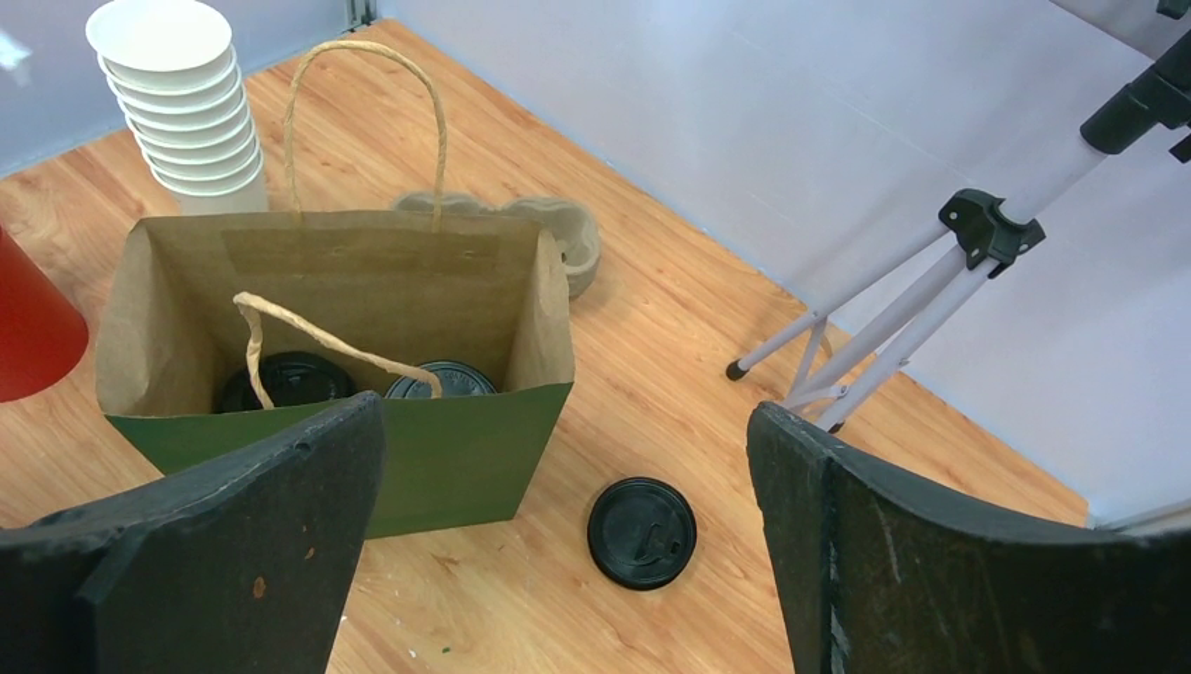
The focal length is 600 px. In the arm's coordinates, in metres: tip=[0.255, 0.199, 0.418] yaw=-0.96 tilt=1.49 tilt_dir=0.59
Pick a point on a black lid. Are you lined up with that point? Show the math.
Black lid: pixel (642, 537)
Spot straight below the gripper: (471, 642)
Gap right in the picture ≈ 0.135 m
Gap up in the picture ≈ 0.083 m
Picture right, in the arm's axes = (cos(yaw), sin(yaw)) = (cos(-0.96), sin(-0.96)) = (0.574, -0.819)
Picture up, in the arm's axes = (-sin(yaw), cos(yaw)) = (0.819, 0.574)
Move = gap right × picture right + gap up × picture up = 0.135 × (0.574, -0.819) + 0.083 × (0.819, 0.574) = (0.145, -0.063) m
Target = tip + move = (0.255, 0.199) + (0.145, -0.063) = (0.400, 0.136) m
Distance to move = √(0.145² + (-0.063)²) = 0.158 m
Lined up (within 0.02 m)? 0.158 ≥ 0.02, so no
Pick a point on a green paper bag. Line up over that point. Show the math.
Green paper bag: pixel (431, 287)
Spot straight below the gripper: (471, 642)
Gap right in the picture ≈ -0.059 m
Gap up in the picture ≈ 0.181 m
Picture right, in the arm's axes = (cos(yaw), sin(yaw)) = (cos(-0.96), sin(-0.96)) = (0.574, -0.819)
Picture up, in the arm's axes = (-sin(yaw), cos(yaw)) = (0.819, 0.574)
Move = gap right × picture right + gap up × picture up = -0.059 × (0.574, -0.819) + 0.181 × (0.819, 0.574) = (0.114, 0.152) m
Target = tip + move = (0.255, 0.199) + (0.114, 0.152) = (0.369, 0.351) m
Distance to move = √(0.114² + 0.152²) = 0.190 m
Already lined up (within 0.02 m)? 0.190 ≥ 0.02, so no
